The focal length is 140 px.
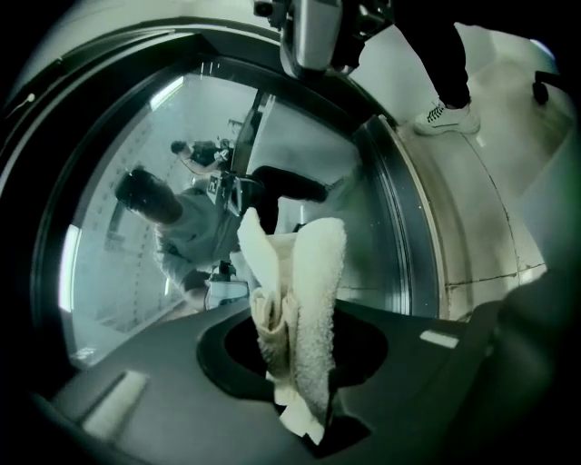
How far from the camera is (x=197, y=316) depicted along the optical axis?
55 mm

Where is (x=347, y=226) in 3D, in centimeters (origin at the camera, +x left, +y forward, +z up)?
(-27.9, 63.0, 2.8)

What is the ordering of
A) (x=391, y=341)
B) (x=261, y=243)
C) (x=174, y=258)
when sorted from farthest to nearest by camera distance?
(x=174, y=258), (x=261, y=243), (x=391, y=341)

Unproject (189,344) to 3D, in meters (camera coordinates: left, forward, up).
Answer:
(0.039, 0.037, -0.044)

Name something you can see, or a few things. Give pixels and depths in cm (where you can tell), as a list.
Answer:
- cloth (303,300): 6.7 cm
- glass (135,236)

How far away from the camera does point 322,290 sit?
0.222 ft

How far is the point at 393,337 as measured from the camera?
1.54 inches

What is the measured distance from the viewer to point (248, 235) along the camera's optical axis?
0.320 ft

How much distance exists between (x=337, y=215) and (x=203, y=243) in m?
0.656

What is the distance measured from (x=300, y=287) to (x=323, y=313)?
0.060ft

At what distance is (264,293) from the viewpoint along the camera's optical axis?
0.073 meters

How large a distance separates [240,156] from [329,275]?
136.2 centimetres

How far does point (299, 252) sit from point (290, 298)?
0.086ft

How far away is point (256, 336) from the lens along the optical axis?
69 millimetres

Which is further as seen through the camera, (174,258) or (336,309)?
(174,258)

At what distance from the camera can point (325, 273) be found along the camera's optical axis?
0.070m

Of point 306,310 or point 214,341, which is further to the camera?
point 306,310

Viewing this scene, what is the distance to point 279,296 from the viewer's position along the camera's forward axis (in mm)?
72
